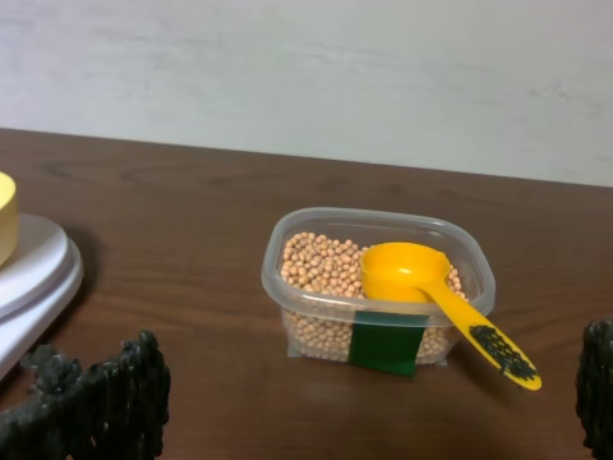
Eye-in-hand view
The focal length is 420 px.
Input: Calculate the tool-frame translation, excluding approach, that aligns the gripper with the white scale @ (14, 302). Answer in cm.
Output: Left by 22.9 centimeters; down by 8.4 centimeters
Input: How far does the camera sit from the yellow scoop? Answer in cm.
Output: 30.0 centimeters
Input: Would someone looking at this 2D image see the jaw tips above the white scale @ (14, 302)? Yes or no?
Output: No
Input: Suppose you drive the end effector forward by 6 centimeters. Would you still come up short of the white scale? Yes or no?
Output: Yes
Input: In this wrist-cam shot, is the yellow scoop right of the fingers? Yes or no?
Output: Yes
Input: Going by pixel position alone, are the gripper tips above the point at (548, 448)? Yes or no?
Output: Yes
